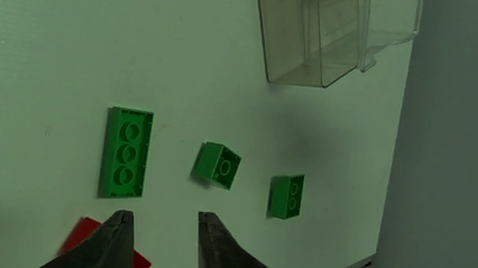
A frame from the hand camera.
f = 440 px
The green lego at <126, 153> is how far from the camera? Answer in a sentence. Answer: Measured from the camera, the green lego at <126, 153> is 31.8 cm away.
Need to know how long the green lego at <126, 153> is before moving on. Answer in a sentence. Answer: The physical length of the green lego at <126, 153> comes to roughly 6.4 cm.
